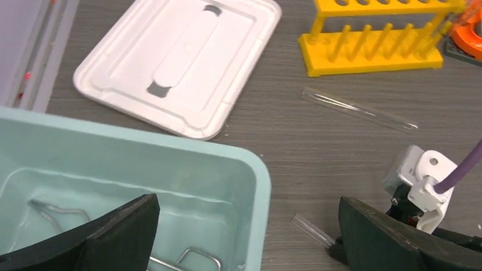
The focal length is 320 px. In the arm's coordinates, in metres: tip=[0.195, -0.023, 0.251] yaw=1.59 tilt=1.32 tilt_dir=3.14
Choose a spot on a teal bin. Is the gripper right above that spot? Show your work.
Teal bin: at (21, 155)
Spot straight below the gripper: (229, 266)
Offset right in the picture ≈ -0.213 m
Offset up in the picture ≈ 0.096 m
Picture right, in the arm's axes = (cos(yaw), sin(yaw)) = (cos(1.59), sin(1.59)) = (-0.019, 1.000)
Picture up, in the arm's axes = (-sin(yaw), cos(yaw)) = (-1.000, -0.019)
Move = offset right × picture right + offset up × picture up = -0.213 × (-0.019, 1.000) + 0.096 × (-1.000, -0.019) = (-0.092, -0.215) m
Target = tip + move = (0.195, -0.023) + (-0.092, -0.215) = (0.103, -0.238) m
Length of the move = √((-0.092)² + (-0.215)²) = 0.234 m
Lined up (within 0.02 m)? 0.234 ≥ 0.02, so no
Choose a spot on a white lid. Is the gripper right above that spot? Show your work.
White lid: at (164, 70)
Spot straight below the gripper: (229, 266)
Offset right in the picture ≈ -0.103 m
Offset up in the picture ≈ 0.276 m
Picture right, in the arm's axes = (cos(yaw), sin(yaw)) = (cos(1.59), sin(1.59)) = (-0.019, 1.000)
Picture up, in the arm's axes = (-sin(yaw), cos(yaw)) = (-1.000, -0.019)
Move = offset right × picture right + offset up × picture up = -0.103 × (-0.019, 1.000) + 0.276 × (-1.000, -0.019) = (-0.274, -0.108) m
Target = tip + move = (0.195, -0.023) + (-0.274, -0.108) = (-0.079, -0.131) m
Length of the move = √((-0.274)² + (-0.108)²) = 0.295 m
Lined up (within 0.02 m)? 0.295 ≥ 0.02, so no
